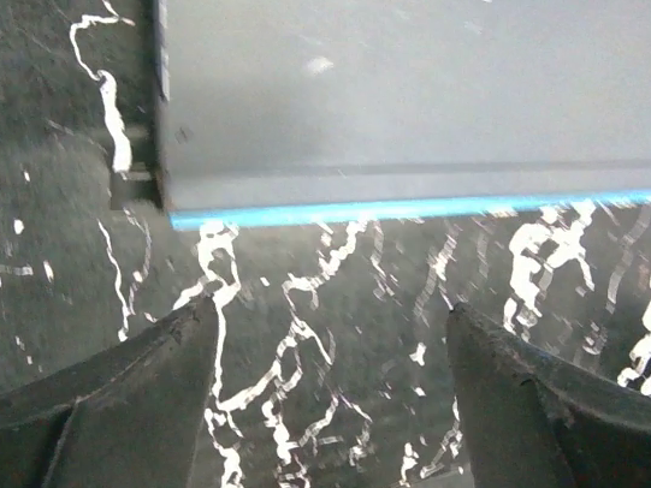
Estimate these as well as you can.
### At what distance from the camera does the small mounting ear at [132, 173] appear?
220 millimeters.

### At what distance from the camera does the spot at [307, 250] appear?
267 millimeters.

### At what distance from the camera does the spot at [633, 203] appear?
335 millimeters.

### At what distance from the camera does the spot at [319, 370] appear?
312 millimeters.

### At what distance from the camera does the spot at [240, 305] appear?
270 millimeters.

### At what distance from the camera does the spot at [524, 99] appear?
214 millimeters.

